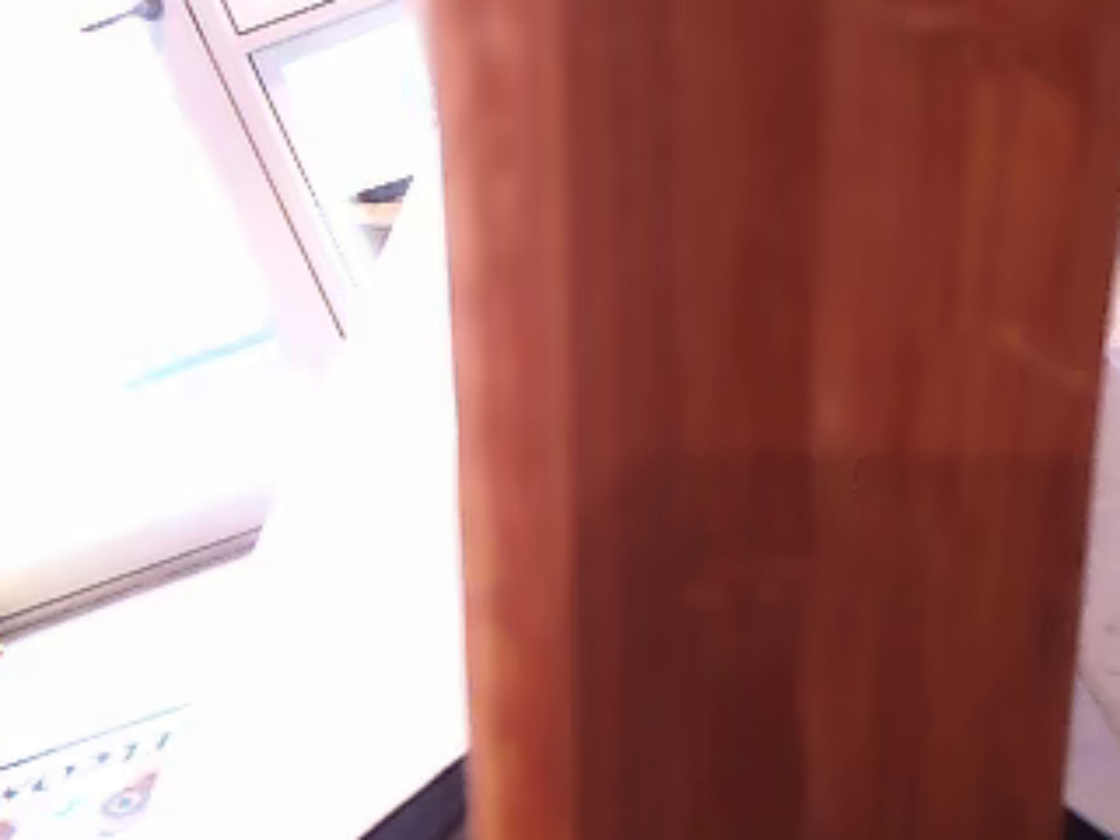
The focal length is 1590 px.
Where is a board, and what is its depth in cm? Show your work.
Pixel: (771, 491)
Opposite edges: (460, 455), (1093, 455)
Size in pixels = 1093 - 460 = 633 px
Physical size ≈ 3.6 cm
Distance from the camera = focal length × physical size / size in pixels = 1590 × 3.6 / 633 = 9.0 cm
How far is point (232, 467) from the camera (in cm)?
296.1
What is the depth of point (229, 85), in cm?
266.1
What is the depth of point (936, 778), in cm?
9.8
